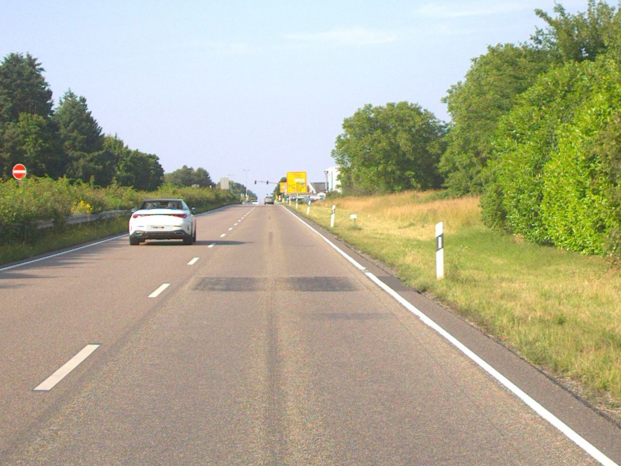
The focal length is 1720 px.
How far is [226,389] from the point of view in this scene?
44.0 ft

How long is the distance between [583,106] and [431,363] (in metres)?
28.2

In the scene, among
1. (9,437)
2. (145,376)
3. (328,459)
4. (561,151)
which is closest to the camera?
(328,459)

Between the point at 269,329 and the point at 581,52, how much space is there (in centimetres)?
3468

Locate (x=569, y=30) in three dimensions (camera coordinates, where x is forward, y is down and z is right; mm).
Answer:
(52692, -6159, 7938)

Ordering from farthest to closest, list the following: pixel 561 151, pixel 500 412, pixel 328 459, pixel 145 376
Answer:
pixel 561 151, pixel 145 376, pixel 500 412, pixel 328 459

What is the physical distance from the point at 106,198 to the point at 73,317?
4241cm

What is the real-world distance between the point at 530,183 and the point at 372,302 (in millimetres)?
20450

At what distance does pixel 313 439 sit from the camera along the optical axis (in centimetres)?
1076

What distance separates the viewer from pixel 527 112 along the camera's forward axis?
45595 millimetres

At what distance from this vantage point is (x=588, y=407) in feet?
41.1

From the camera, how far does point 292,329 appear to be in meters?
19.3

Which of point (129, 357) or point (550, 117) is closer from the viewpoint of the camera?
point (129, 357)

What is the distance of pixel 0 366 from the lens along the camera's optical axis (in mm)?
15039

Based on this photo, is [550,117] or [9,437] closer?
[9,437]

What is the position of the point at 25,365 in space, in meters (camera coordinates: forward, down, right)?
(15.10, 1.16, -2.51)

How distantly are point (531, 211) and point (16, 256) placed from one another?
14.7 metres

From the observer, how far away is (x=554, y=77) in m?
44.2

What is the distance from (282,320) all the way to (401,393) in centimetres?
737

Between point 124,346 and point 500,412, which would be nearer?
point 500,412

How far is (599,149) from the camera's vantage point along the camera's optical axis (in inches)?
1405

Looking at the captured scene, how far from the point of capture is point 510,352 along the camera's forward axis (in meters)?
16.9

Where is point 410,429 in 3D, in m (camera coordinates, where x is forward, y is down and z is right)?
(11.29, 1.28, 0.65)
